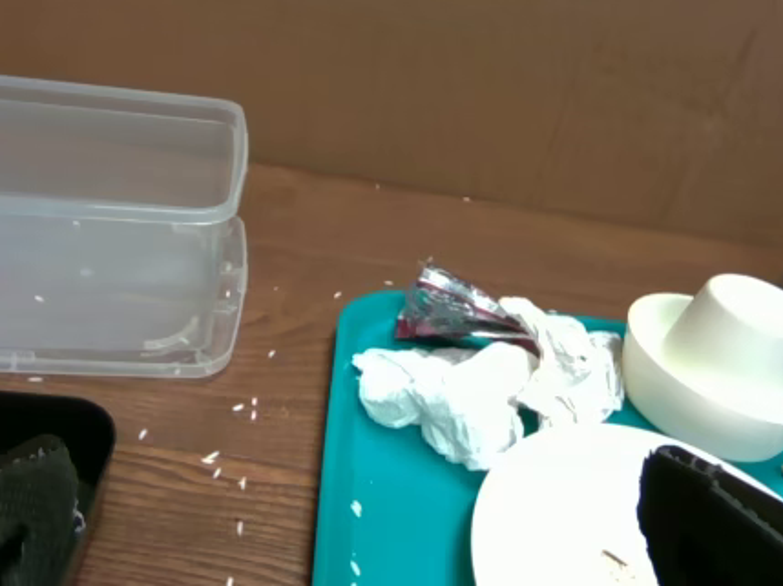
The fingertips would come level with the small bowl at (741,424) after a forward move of 172 mm.
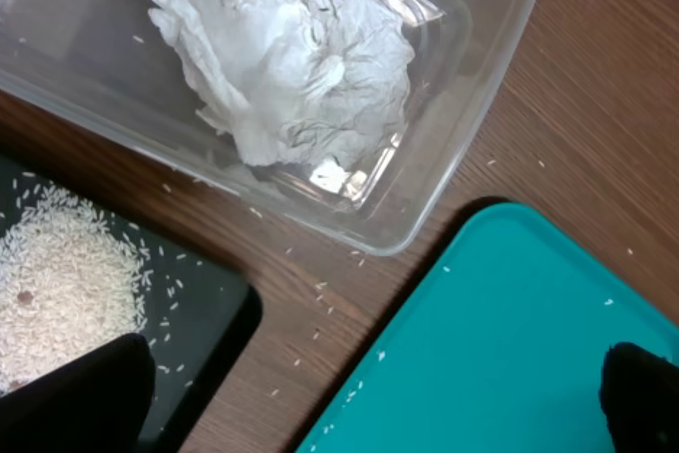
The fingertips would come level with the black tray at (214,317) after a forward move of 199 mm.
